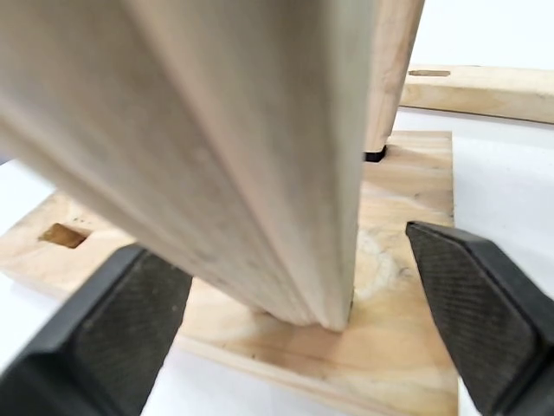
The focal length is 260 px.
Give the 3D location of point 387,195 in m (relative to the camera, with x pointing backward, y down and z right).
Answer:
(-0.136, -0.014, 0.049)

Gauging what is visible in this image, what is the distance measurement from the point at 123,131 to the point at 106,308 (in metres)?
0.036

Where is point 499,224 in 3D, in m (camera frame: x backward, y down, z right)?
(-0.153, 0.001, 0.120)

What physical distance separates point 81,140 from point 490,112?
0.291m

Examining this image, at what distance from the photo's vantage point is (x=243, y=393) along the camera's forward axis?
10.9cm

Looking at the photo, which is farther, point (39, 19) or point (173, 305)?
point (173, 305)

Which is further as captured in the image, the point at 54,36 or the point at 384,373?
the point at 384,373

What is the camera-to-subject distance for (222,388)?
0.361ft

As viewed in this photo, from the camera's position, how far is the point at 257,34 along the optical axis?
2.9 cm

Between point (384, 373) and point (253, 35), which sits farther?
point (384, 373)

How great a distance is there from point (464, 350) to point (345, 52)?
75mm

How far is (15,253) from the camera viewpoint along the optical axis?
14.5 centimetres

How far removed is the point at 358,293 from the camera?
0.100 m

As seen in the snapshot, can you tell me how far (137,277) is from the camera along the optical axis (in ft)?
0.204

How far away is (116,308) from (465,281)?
8.1 cm

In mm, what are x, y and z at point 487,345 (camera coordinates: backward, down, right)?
(-60, 28, 45)

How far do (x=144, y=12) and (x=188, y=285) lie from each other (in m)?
0.076

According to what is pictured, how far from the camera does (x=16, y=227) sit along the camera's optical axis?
158 millimetres

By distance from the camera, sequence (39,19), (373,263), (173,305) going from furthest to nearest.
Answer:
(373,263), (173,305), (39,19)

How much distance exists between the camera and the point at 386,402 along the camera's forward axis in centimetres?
7.6

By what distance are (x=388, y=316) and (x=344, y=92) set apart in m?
0.081

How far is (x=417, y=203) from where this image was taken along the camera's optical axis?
0.131m

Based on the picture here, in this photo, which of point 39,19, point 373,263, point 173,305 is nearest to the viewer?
point 39,19
